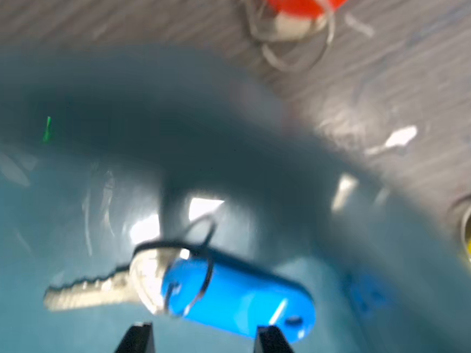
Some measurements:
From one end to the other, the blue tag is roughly 1.9 inches.
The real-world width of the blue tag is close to 0.8 inches.
